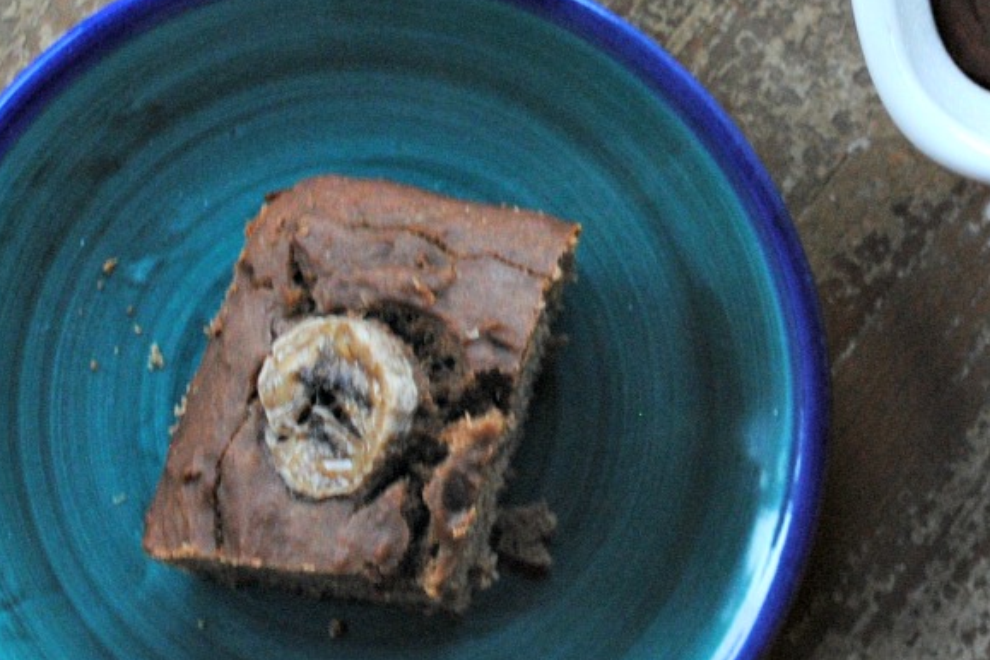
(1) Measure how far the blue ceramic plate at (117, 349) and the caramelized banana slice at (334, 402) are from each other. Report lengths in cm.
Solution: 6.1 cm
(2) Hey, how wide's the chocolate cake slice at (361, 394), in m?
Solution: 0.069 m
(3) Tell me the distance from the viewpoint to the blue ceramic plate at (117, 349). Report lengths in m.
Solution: 0.461 m
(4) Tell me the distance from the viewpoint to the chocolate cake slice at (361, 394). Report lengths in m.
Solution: 0.423 m
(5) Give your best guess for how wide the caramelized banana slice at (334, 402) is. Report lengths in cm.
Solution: 2.7 cm
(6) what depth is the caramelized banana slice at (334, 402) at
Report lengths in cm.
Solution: 42.4 cm
